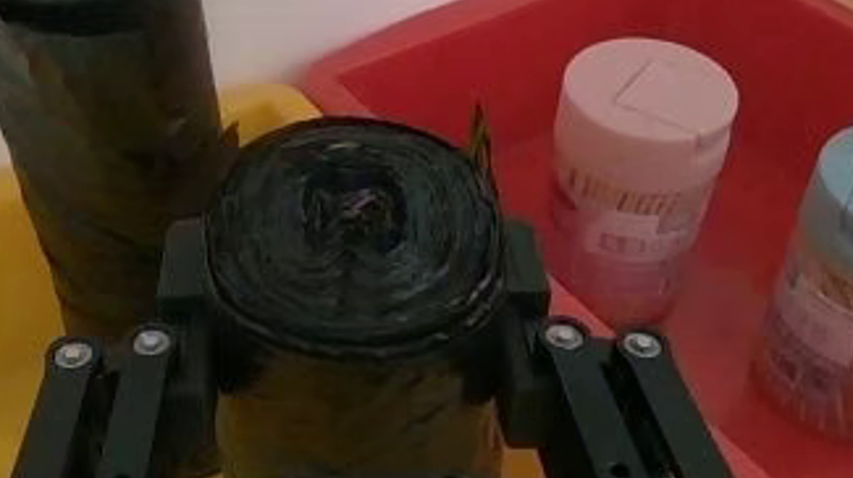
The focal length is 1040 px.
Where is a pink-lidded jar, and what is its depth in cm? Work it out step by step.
Location: (646, 108)
Edge pixels: (555, 165), (709, 198)
Size in pixels = sqrt((709 - 555)^2 + (198 - 165)^2) = 157 px
True size ≈ 4.6 cm
Depth = focal length * true size / size in pixels = 1040 * 4.6 / 157 = 30.5 cm
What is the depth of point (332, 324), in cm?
15.1
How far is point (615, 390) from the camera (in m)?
0.147
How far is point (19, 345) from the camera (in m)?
0.323
